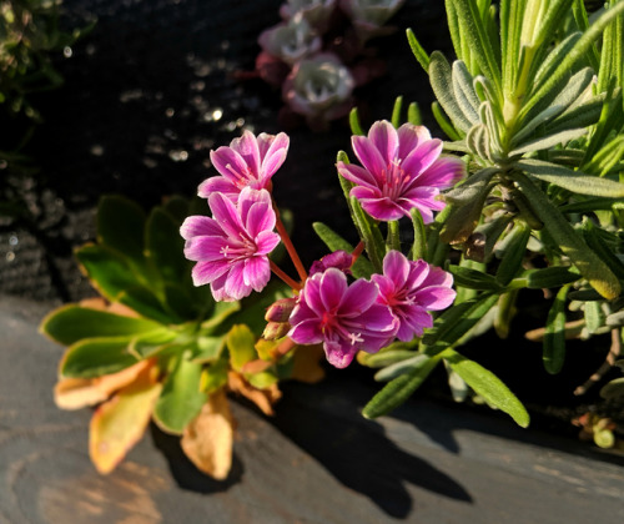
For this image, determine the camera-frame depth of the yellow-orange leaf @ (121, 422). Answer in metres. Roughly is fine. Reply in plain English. Roughly 0.26 metres from the viewpoint.
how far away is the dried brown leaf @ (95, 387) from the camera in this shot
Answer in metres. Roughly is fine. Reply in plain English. That's 0.28 metres.
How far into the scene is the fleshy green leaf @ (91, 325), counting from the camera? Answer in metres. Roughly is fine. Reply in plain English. 0.27 metres or so.
